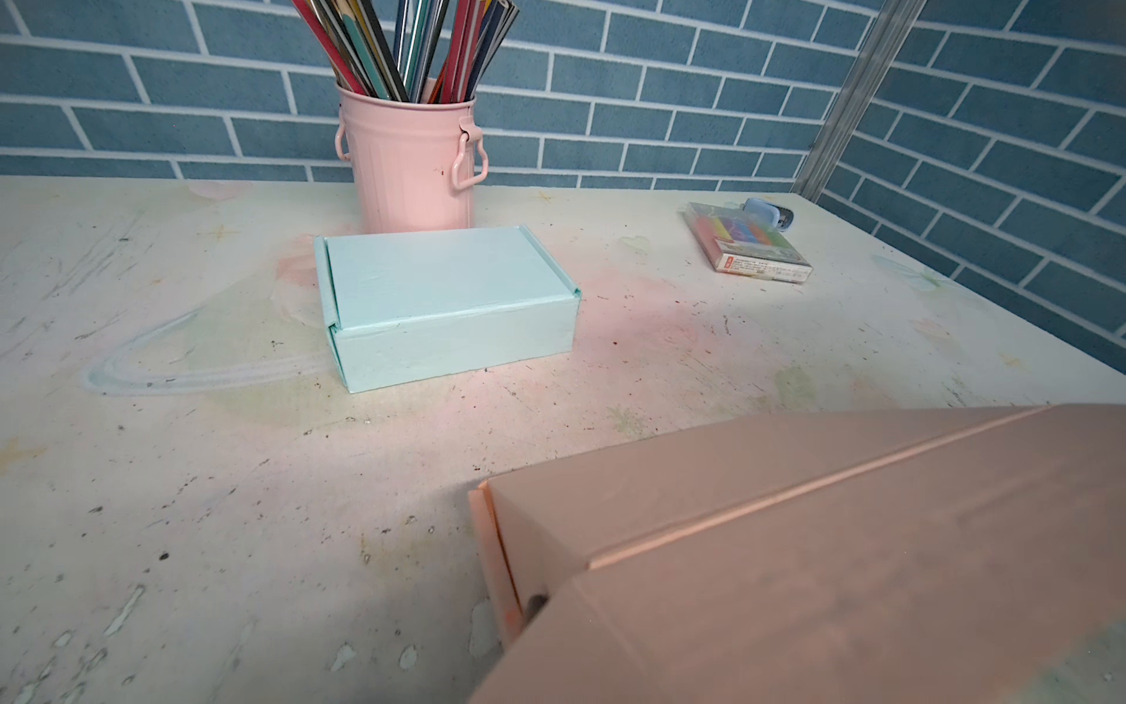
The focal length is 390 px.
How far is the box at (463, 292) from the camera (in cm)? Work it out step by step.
Actual size ≈ 15.3 cm
Edge pixels: (324, 316), (567, 276)
Size in pixels = √((567 - 324)² + (316 - 276)²) = 246 px
Depth = focal length · actual size / size in pixels = 390 · 15.3 / 246 = 24.3 cm
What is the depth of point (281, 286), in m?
0.299
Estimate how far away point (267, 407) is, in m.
0.221
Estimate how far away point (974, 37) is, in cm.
50.7
